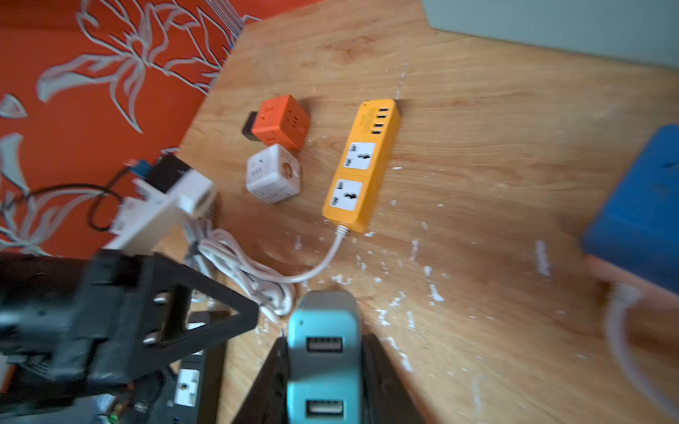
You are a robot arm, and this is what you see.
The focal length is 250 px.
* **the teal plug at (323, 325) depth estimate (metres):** 0.08
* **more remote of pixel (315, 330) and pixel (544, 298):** pixel (544, 298)
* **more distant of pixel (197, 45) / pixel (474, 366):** pixel (197, 45)
